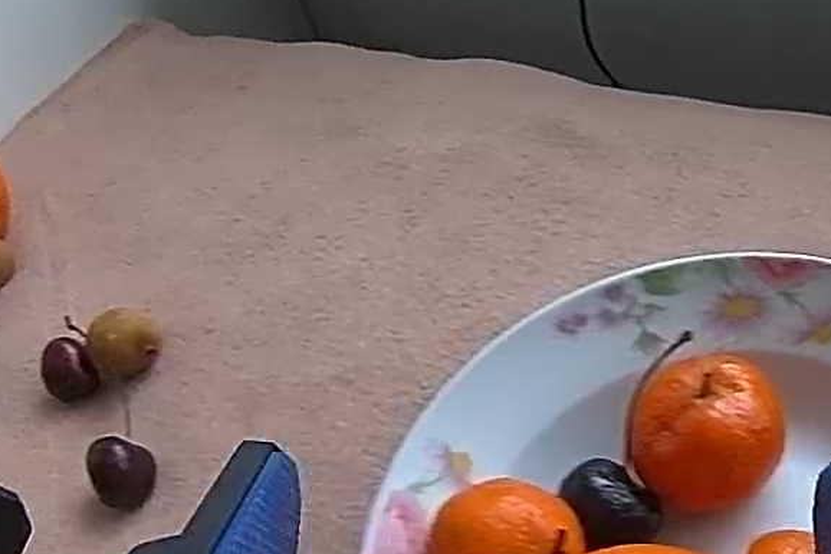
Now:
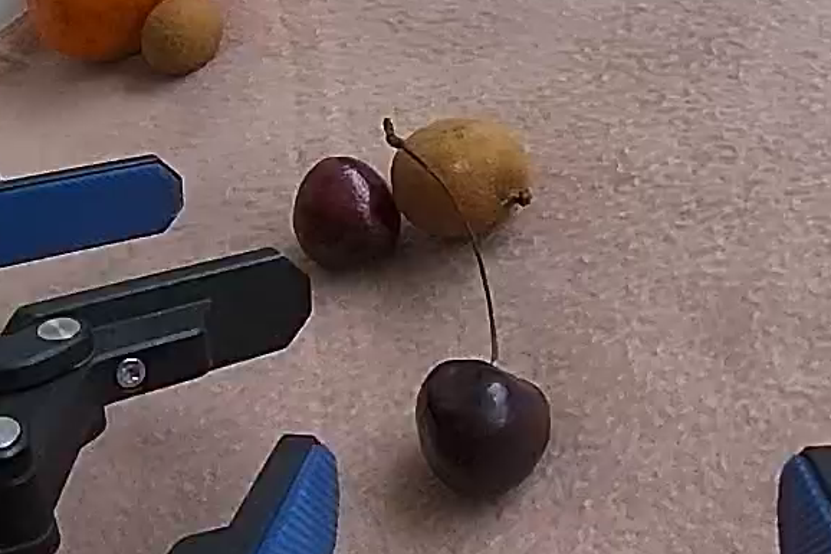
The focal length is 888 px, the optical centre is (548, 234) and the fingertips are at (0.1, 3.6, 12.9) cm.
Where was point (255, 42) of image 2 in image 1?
[32, 265]
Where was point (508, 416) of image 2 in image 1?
[127, 464]
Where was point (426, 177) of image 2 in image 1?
[100, 344]
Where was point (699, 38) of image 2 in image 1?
[263, 235]
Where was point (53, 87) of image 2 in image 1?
out of view
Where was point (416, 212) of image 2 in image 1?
[98, 364]
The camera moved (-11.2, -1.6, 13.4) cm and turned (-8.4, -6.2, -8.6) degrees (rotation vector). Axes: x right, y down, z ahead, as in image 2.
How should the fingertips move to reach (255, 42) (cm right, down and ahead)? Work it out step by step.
Match in image 1: (32, 265)
Lens distortion: too large to triangulate
Depth ≈ 26.3 cm
Right of the camera ≈ -9.2 cm
Down from the camera ≈ -6.0 cm
Offset = (right, down, depth) - fingertips = (-9.2, -6.0, 26.3) - (0.1, 3.6, 12.9) = (-9.3, -9.6, 13.4) cm
Between the fingers? no
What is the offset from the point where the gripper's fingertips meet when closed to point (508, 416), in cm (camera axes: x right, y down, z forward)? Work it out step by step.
Match in image 1: (127, 464)
Lens distortion: too large to triangulate
Depth ≈ 15.0 cm
Right of the camera = (x - centre x) · depth / focal length = (508 - 548) · 15.0 / 888 = -0.7 cm
Down from the camera = (y - centre y) · depth / focal length = (416 - 234) · 15.0 / 888 = 3.1 cm
Offset = (right, down, depth) - fingertips = (-0.7, 3.1, 15.0) - (0.1, 3.6, 12.9) = (-0.8, -0.5, 2.1) cm
Between the fingers? no
